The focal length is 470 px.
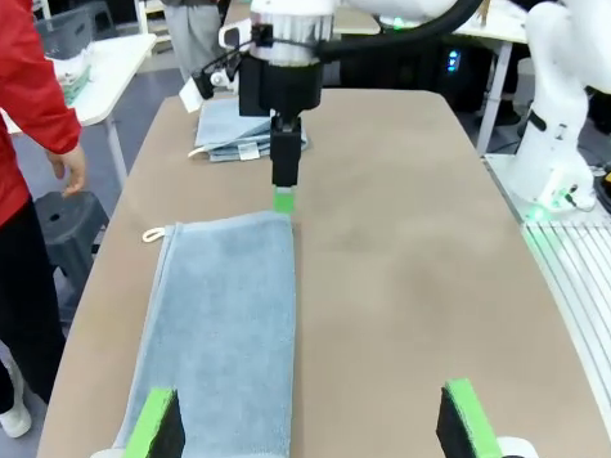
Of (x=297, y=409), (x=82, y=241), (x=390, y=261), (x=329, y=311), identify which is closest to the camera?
(x=297, y=409)

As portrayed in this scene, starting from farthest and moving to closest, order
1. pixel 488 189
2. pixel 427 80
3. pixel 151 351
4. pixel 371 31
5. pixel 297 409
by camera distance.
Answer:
pixel 427 80, pixel 371 31, pixel 488 189, pixel 151 351, pixel 297 409

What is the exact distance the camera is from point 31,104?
554 millimetres

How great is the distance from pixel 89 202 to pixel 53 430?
115.8 cm

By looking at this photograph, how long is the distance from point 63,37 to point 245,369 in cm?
104.8

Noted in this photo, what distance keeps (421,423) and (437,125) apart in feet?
1.99

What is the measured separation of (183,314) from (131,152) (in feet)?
7.03

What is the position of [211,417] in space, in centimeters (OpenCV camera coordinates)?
(-9.1, 18.0, 41.8)

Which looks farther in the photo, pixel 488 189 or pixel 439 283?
pixel 488 189

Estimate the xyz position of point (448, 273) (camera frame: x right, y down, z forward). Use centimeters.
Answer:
(18.1, 5.4, 57.2)

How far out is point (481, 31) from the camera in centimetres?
171.3

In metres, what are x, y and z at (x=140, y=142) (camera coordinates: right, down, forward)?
(-0.928, -0.502, 2.510)

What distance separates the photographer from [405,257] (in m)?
0.59

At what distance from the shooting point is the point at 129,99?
2.94 meters

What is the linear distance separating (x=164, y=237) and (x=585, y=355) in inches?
26.30

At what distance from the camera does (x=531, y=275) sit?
569 mm

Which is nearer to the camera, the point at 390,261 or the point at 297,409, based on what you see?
the point at 297,409

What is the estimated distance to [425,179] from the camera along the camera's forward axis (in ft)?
2.38

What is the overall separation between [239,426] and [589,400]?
37.9 centimetres

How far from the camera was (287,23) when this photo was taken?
1.415ft

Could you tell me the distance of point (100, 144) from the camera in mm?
2535

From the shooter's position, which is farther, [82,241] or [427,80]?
[427,80]

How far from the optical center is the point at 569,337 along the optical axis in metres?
0.49
